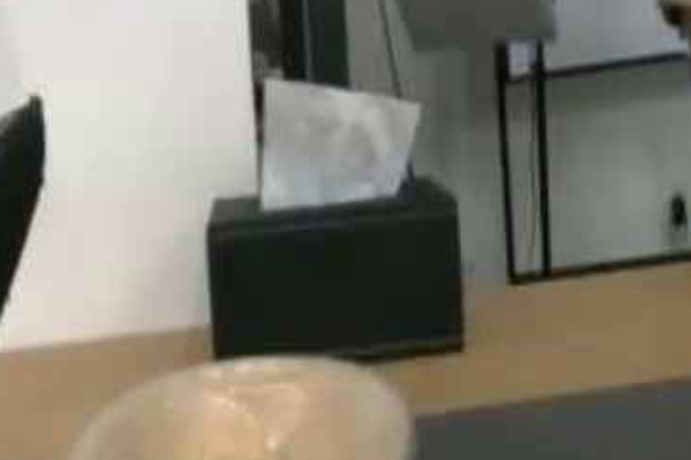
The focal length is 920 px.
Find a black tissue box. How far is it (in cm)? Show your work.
Pixel: (353, 281)
Endpoints: (210, 283), (460, 265)
Apparent size = √((460 − 210)² + (283 − 265)²) = 251 px
Actual size ≈ 19.7 cm
Distance = focal length × actual size / apparent size = 920 × 19.7 / 251 = 72.2 cm
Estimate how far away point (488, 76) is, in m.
3.111
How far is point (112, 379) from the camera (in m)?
0.756
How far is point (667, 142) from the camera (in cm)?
307.3
